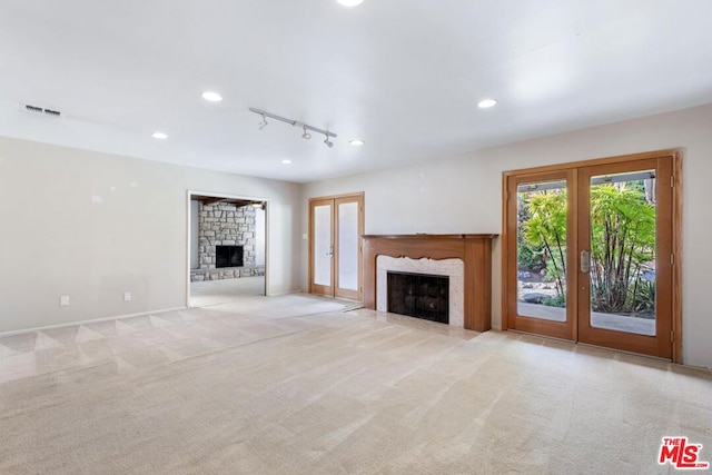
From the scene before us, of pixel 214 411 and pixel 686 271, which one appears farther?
pixel 686 271

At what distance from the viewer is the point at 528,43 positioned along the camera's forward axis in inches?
87.0

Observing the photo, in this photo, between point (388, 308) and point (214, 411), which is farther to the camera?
point (388, 308)

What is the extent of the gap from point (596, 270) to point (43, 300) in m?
6.93

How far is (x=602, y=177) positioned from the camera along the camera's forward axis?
382 cm

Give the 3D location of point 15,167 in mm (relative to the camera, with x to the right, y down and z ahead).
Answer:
(-4335, -891, 4320)

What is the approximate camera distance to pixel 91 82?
277 centimetres

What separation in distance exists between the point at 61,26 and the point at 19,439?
2510 mm

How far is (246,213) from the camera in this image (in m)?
11.8

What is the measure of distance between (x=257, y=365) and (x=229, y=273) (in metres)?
8.08

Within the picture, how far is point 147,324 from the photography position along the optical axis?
15.8 ft

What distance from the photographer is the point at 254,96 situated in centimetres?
303

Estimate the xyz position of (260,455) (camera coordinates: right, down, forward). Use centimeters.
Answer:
(-55, 125, 195)

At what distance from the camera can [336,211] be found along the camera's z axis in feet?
23.2

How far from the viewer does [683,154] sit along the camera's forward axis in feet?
10.9

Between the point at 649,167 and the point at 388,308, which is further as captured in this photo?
the point at 388,308

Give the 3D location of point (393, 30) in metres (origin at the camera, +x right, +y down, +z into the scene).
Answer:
(0.23, -1.26, 2.07)

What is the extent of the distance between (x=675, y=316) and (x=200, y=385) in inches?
178

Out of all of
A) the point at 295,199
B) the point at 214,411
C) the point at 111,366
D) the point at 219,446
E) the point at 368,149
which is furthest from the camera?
the point at 295,199

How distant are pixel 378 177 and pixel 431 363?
3710 mm

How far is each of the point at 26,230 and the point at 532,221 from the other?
6533 mm

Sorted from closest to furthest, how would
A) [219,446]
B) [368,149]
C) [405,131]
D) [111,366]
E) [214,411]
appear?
[219,446], [214,411], [111,366], [405,131], [368,149]

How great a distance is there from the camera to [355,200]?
6.67 metres
